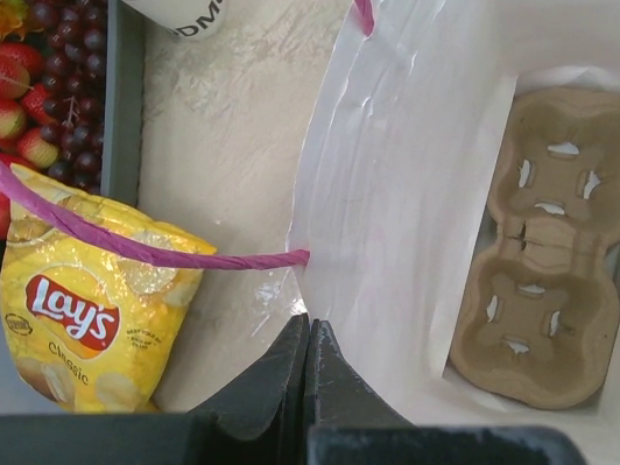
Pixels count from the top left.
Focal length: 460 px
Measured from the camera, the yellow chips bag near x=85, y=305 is 0.362 m away.
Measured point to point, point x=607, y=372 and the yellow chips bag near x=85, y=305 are 0.368 m apart.
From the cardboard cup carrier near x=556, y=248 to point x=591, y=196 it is 0.038 m.
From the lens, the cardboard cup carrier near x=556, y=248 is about 0.261 m away.
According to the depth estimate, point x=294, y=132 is 0.408 m from the camera.
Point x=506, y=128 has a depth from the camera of 0.278 m.
